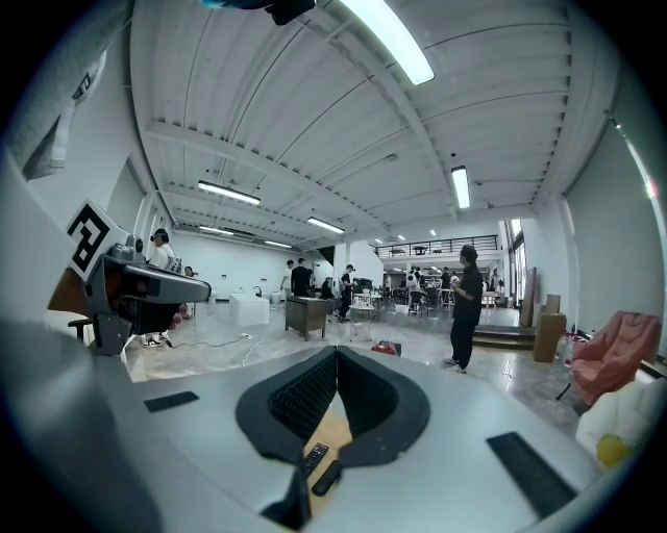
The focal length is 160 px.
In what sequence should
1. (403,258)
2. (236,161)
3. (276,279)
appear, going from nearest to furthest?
1. (236,161)
2. (403,258)
3. (276,279)

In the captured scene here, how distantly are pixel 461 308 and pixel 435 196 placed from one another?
223.3cm

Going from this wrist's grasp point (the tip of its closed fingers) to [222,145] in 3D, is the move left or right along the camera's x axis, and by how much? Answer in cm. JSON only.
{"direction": "left", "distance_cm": 147.3}

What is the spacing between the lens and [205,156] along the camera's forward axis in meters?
1.730

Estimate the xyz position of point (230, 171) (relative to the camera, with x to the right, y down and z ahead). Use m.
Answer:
(-1.805, -1.662, 2.155)

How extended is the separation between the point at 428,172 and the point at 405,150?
0.623 meters

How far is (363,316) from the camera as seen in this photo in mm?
4498

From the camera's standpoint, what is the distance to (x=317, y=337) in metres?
2.945

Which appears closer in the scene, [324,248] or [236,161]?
[236,161]

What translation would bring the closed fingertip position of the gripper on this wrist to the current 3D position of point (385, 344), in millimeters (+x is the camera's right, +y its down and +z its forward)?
(562, 812, 1525)

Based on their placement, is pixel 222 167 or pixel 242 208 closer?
pixel 222 167

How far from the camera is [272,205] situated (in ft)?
11.787

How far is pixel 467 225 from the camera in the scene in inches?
115.08

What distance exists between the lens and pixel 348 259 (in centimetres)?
510.6

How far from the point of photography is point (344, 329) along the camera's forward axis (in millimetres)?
3600

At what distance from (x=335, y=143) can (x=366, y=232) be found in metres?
3.289

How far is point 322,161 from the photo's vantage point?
82.60 inches

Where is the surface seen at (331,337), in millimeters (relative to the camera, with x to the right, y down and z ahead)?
(-79, 1407, 2990)

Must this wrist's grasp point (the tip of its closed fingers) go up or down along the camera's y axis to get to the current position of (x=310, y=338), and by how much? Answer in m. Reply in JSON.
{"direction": "down", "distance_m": 1.310}

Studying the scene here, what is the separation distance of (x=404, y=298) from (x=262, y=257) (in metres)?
5.493

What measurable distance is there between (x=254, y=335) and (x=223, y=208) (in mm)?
3470

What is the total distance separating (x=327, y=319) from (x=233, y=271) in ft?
12.901

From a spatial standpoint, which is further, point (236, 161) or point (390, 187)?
point (390, 187)

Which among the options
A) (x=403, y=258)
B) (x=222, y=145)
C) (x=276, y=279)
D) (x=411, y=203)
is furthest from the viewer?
(x=276, y=279)

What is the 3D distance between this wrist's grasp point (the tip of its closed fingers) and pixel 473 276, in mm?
2010

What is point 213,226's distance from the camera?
4465mm

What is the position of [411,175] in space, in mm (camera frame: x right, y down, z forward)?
(1224, -1505, 2201)
